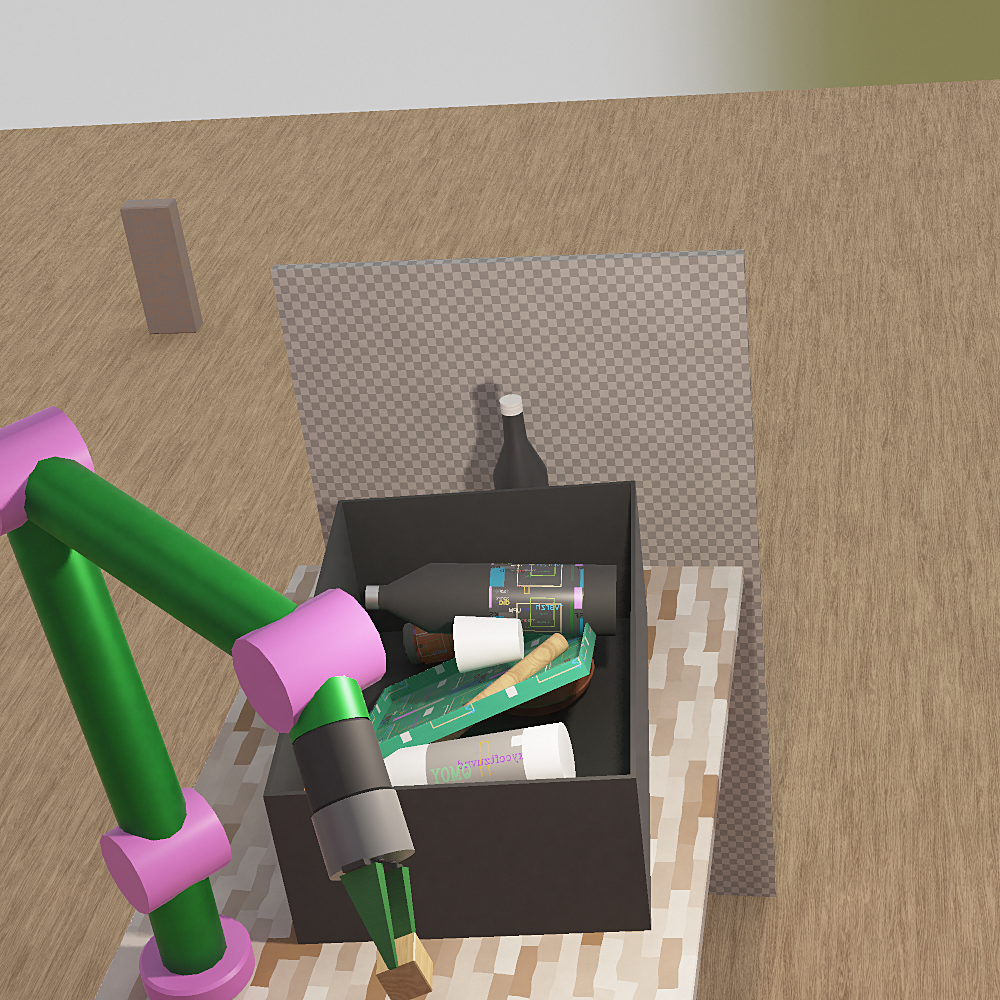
[request] Tell me how far into the scene the cup at pixel [486, 642] sits, measured from the camera. (in cm) Tell me briefly.
[reply] The cup at pixel [486, 642] sits 221 centimetres from the camera.
[request] What's the depth to the block at pixel [407, 971], in cm? Answer in a sentence.
[reply] The block at pixel [407, 971] appears at a camera distance of 157 centimetres.
[request] If I'm looking through this camera, how far away is the surface at [252, 694], in cm? Answer in a sentence.
[reply] The surface at [252, 694] appears at a camera distance of 168 centimetres.
[request] Compute the depth of the bottle at pixel [504, 596] in camera coordinates. (in cm) Answer in a sentence.
[reply] Relative to the camera, the bottle at pixel [504, 596] sits at a depth of 226 centimetres.
[request] Find the depth of the surface at [550, 523]. (in cm) Answer in a sentence.
[reply] By my estimate, the surface at [550, 523] is 249 centimetres from the camera.
[request] Looking at this photo, what's the depth of the surface at [710, 924], in cm? Answer in a sentence.
[reply] In camera coordinates, the surface at [710, 924] has a depth of 314 centimetres.
[request] Checking: how far is the surface at [560, 751] from my camera right now, in cm? Answer in a sentence.
[reply] The estimated depth of the surface at [560, 751] from the camera is 200 centimetres.
[request] Depth of the surface at [911, 620] from the viewer, in cm? Answer in a sentence.
[reply] By my estimate, the surface at [911, 620] is 381 centimetres from the camera.
